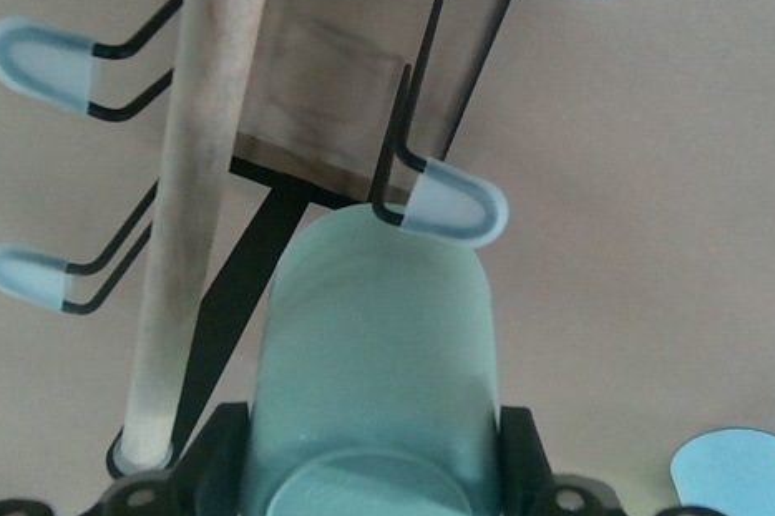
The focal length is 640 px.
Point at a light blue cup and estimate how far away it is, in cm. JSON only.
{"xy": [370, 475], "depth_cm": 12.6}
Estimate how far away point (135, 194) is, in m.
0.357
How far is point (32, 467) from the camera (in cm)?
51.6
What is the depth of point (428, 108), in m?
0.306
